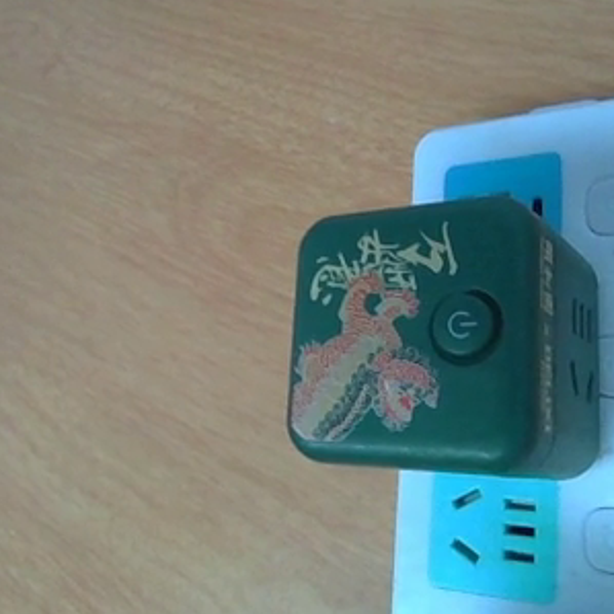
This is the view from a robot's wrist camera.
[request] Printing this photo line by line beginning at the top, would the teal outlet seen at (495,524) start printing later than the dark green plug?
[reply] yes
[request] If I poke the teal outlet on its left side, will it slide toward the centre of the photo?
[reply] no
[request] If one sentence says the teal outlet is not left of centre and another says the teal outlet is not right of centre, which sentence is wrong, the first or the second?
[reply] the second
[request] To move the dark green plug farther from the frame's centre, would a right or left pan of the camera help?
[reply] left
